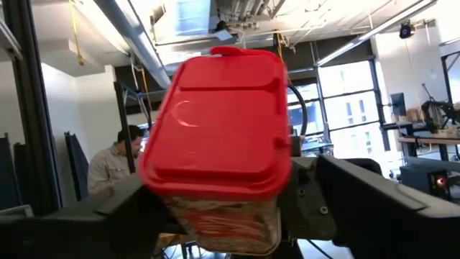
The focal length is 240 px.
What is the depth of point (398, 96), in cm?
362.8
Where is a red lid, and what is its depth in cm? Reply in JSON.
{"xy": [216, 155], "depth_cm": 7.2}
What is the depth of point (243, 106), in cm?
8.1
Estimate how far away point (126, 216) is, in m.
0.065
